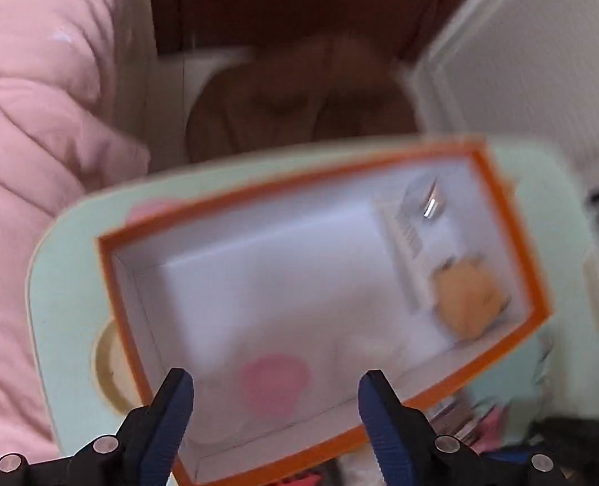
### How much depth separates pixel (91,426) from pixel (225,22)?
I'd say 60.4 cm.

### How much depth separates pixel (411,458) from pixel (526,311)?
I'd say 13.2 cm.

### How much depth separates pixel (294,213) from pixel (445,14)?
I'd say 55.8 cm.

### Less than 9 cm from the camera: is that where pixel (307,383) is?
no

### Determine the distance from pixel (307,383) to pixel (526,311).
Close to 16.1 cm.

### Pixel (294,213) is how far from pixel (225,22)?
approx 81.8 cm

